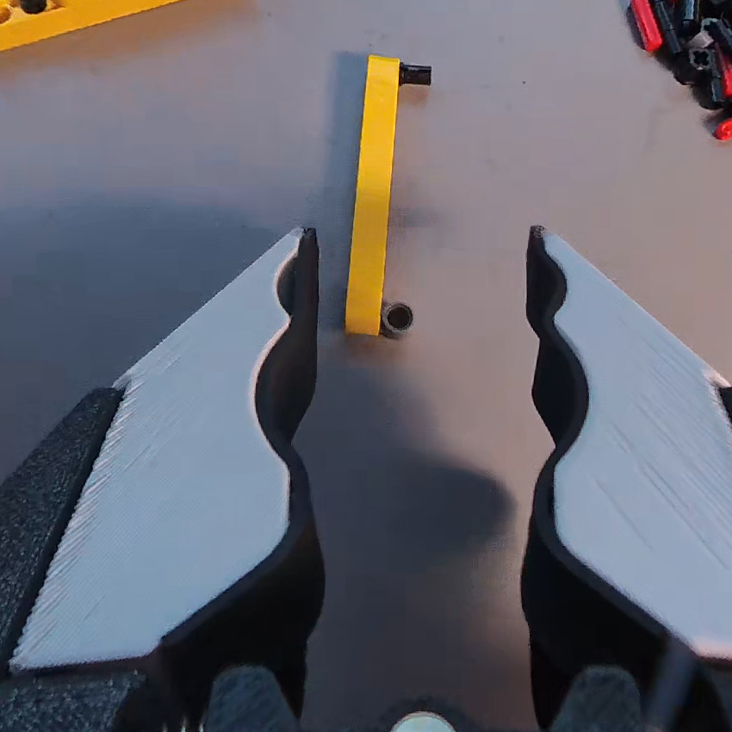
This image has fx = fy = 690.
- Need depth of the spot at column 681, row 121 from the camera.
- 0.175 metres
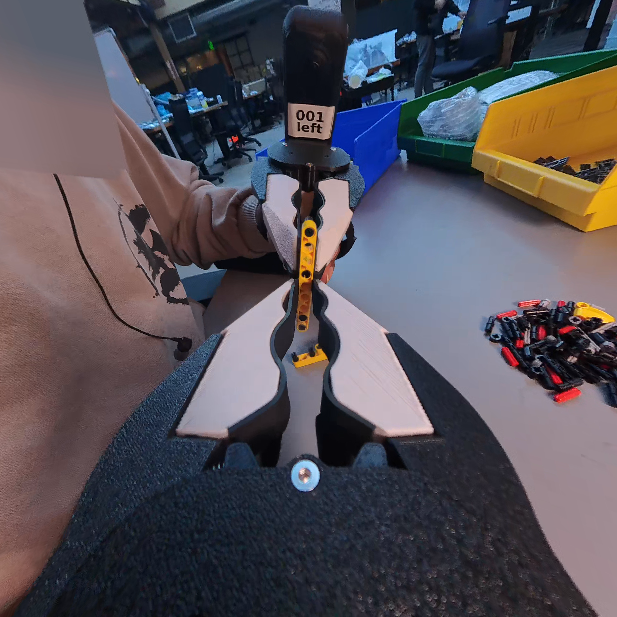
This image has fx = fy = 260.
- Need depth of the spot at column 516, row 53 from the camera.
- 2.848 metres
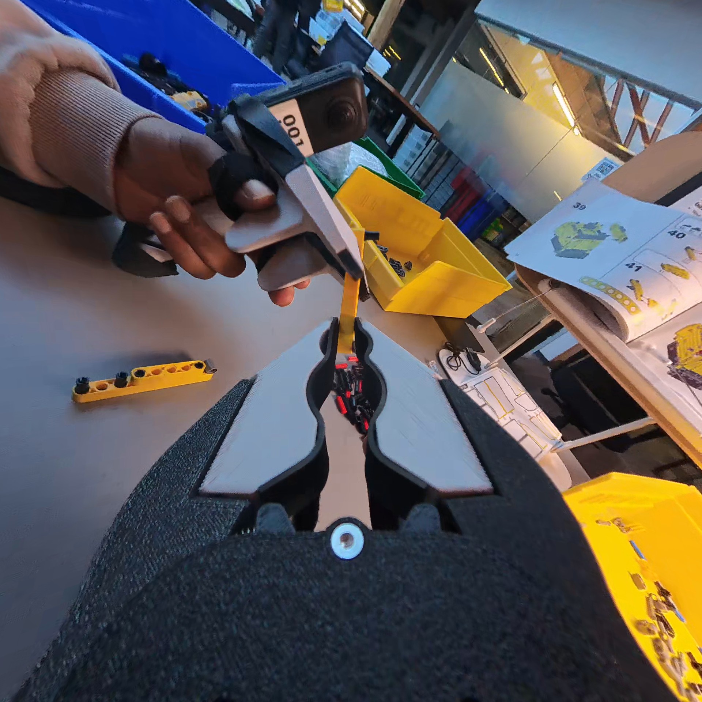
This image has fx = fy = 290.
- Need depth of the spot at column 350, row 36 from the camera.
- 3.013 metres
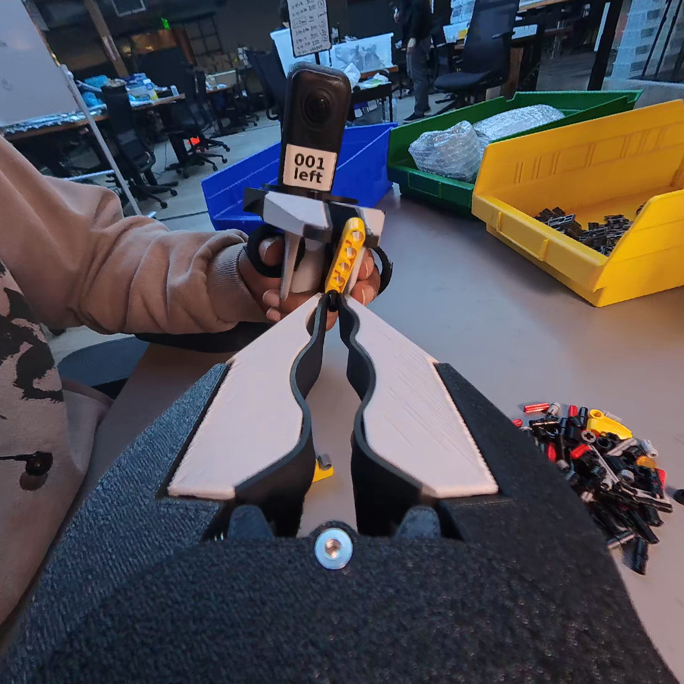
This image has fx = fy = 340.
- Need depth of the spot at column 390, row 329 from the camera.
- 0.111 metres
